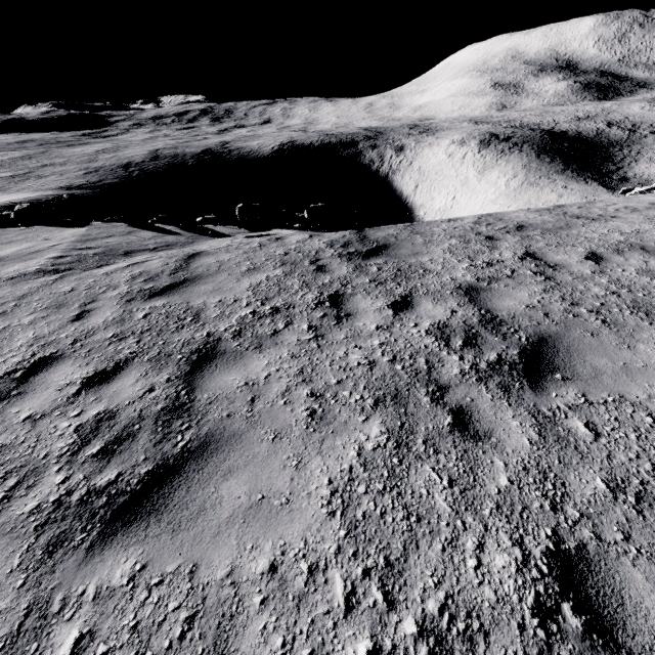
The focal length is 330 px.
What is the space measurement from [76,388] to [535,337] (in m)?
5.62

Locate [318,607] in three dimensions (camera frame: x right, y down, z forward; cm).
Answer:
(-5, 172, 201)

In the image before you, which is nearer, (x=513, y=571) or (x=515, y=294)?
(x=513, y=571)

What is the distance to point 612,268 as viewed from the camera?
5703 millimetres

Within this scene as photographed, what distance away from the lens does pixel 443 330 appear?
14.5 ft

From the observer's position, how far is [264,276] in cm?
620

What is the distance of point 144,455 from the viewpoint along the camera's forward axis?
9.80ft

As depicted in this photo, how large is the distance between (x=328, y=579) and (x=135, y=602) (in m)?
1.23

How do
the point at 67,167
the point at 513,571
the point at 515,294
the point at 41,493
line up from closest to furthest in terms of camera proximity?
the point at 513,571, the point at 41,493, the point at 515,294, the point at 67,167

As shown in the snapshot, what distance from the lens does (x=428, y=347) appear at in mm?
4117

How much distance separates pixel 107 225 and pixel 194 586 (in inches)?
497

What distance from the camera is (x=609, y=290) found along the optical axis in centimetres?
508

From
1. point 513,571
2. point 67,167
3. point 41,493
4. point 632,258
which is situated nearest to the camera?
point 513,571

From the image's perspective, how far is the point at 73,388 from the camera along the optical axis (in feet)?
12.5

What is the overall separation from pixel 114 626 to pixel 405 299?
183 inches

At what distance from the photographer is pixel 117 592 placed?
213cm

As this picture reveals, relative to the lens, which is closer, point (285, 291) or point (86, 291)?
point (285, 291)

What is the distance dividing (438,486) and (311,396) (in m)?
1.48

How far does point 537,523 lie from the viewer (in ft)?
7.70

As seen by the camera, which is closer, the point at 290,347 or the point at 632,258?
the point at 290,347

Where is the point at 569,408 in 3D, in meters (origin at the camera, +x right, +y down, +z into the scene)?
(2.36, 0.79, 3.20)

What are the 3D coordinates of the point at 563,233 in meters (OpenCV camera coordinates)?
(5.47, -2.17, 7.59)

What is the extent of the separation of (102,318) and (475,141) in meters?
87.8
